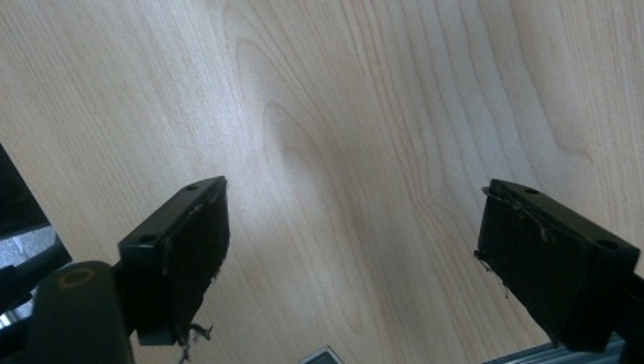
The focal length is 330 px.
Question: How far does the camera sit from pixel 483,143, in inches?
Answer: ~6.0 in

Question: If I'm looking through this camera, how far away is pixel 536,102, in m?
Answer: ~0.149 m

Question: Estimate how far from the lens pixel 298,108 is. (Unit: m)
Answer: ~0.151 m

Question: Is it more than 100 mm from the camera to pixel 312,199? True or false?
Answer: True

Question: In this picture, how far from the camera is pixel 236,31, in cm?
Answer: ~14.4 cm

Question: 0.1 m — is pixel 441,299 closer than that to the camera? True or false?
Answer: False

